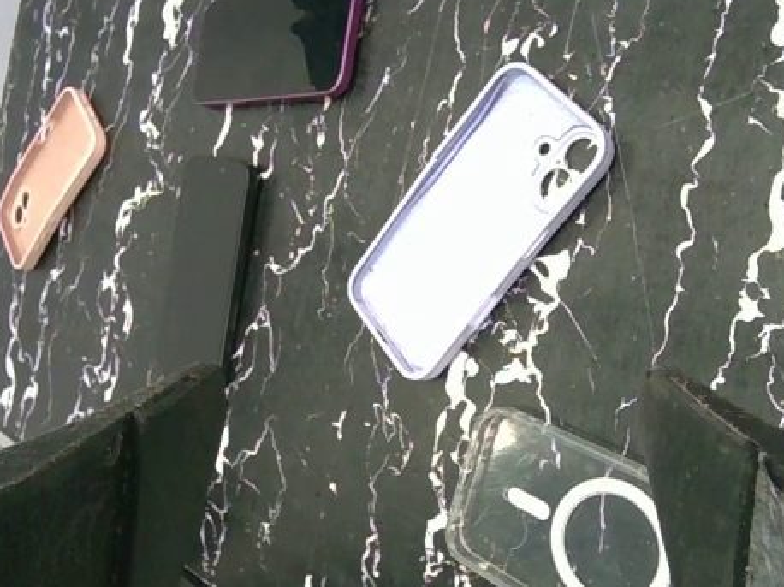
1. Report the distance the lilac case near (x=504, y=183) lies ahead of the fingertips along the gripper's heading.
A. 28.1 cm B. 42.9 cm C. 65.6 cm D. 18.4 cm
D
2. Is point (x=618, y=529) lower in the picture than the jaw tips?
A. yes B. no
A
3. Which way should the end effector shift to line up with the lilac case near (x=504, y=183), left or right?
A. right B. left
A
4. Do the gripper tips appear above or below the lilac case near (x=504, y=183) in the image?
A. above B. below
B
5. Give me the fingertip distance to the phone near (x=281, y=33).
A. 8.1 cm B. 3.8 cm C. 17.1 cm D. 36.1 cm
D
